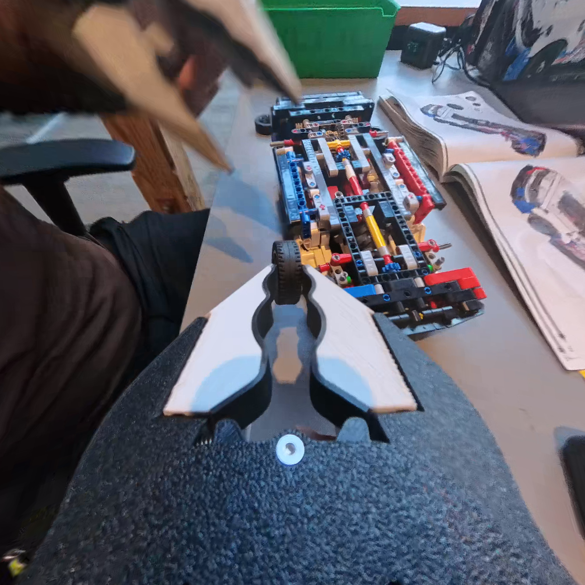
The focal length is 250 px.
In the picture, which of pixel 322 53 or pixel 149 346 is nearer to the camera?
pixel 149 346

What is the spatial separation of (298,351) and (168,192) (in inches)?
43.42

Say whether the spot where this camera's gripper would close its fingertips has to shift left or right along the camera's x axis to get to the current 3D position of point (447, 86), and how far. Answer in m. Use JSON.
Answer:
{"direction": "right", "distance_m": 0.321}

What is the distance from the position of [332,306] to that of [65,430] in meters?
0.299

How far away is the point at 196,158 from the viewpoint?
161.8cm

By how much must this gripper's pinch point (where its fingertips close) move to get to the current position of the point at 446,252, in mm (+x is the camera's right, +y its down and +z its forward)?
(166, -29, 111)

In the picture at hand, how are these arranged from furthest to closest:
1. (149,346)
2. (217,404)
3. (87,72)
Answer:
(149,346), (87,72), (217,404)

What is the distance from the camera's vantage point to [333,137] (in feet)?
0.849

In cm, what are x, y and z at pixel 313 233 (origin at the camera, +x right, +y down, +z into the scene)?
(1.9, -5.2, 21.7)

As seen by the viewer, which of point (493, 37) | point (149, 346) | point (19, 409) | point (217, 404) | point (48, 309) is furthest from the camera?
point (493, 37)

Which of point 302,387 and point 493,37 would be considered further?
point 493,37

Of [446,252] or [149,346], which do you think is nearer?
[446,252]

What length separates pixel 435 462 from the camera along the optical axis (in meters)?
0.053

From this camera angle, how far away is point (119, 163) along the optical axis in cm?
39.7

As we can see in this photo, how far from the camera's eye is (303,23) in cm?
45.5

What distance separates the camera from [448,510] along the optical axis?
0.143ft

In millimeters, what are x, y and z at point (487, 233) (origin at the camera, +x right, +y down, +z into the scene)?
(221, -67, 279)

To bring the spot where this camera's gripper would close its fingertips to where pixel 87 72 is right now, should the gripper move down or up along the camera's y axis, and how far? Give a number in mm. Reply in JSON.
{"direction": "up", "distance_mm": 102}

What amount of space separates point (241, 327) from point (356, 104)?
1.010ft

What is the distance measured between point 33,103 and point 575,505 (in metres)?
0.504

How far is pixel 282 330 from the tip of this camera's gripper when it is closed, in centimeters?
7.7

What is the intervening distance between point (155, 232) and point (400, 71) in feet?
2.094

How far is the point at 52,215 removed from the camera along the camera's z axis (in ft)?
1.479

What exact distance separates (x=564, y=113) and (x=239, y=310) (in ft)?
1.823

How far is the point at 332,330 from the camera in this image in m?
0.089

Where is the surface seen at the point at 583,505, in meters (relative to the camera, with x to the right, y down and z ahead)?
(0.173, 0.126, 0.146)

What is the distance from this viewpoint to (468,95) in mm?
467
